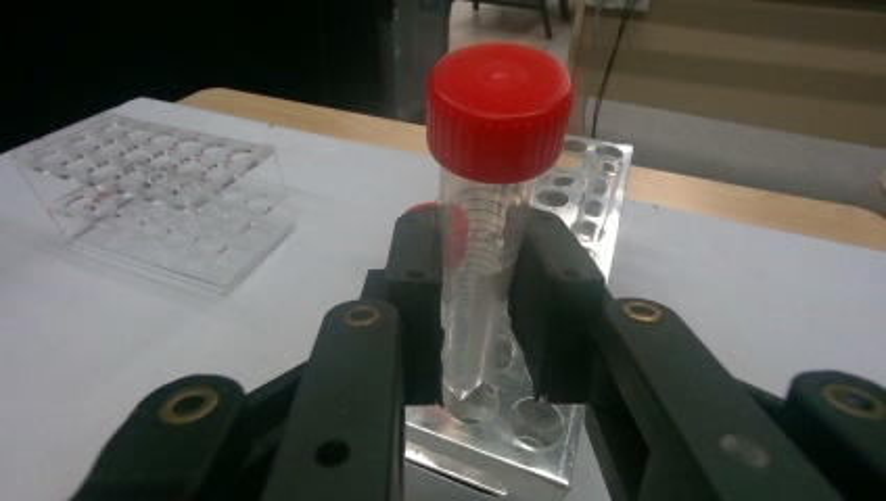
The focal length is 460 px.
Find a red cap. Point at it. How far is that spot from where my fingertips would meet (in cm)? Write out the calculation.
Where the fingertips would meet: at (478, 276), depth ~ 11.2 cm
Red cap: at (500, 86), depth ~ 5.9 cm
Ahead = object depth - fingertip depth = 5.9 - 11.2 = -5.3 cm
Right of the fingertips ~ -0.1 cm
Down from the fingertips ~ -2.8 cm
Distance = sqrt(ahead**2 + right**2 + down**2) = sqrt((-5.3)**2 + (-0.1)**2 + (-2.8)**2) = 6.0 cm
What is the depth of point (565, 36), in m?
3.168
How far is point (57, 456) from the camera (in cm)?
22.1
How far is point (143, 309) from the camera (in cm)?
29.5
